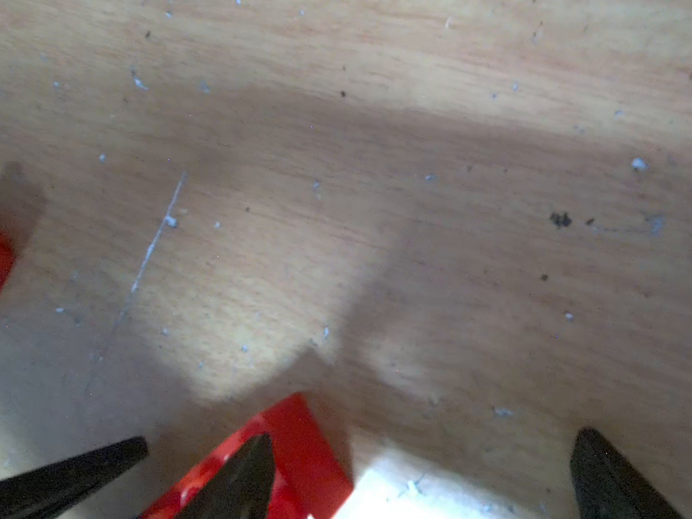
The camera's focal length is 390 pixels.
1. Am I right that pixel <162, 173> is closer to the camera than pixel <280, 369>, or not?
no
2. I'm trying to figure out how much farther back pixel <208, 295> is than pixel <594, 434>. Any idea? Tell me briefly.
Compared with pixel <594, 434>, pixel <208, 295> is farther from the lens by 57 mm.
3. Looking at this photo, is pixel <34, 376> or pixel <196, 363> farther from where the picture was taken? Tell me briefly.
Of the pair pixel <34, 376> and pixel <196, 363>, the one farther out is pixel <34, 376>.
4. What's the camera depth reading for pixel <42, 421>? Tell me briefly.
The depth of pixel <42, 421> is 176 mm.
